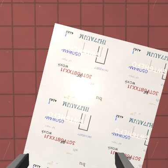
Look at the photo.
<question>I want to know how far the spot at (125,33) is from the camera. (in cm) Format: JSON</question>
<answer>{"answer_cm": 28.5}</answer>
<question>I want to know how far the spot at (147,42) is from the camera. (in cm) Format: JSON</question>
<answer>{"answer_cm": 28.6}</answer>
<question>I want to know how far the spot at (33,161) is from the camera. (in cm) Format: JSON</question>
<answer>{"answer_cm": 29.1}</answer>
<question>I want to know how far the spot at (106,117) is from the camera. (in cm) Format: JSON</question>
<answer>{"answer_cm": 29.0}</answer>
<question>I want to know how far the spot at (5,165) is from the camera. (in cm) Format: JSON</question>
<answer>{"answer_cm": 29.1}</answer>
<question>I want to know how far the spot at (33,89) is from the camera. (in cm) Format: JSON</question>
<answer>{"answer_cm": 28.7}</answer>
